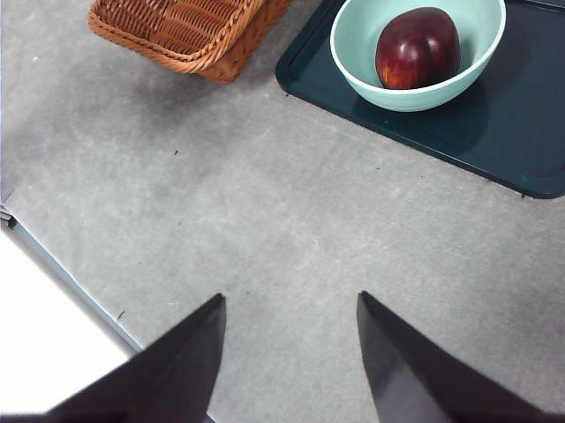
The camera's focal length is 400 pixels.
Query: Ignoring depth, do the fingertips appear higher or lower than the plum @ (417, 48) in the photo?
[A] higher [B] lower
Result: B
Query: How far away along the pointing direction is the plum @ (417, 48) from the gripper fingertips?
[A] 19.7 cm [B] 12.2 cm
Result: A
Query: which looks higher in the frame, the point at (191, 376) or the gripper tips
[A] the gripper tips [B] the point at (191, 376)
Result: A
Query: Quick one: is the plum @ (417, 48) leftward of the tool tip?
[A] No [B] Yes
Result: A
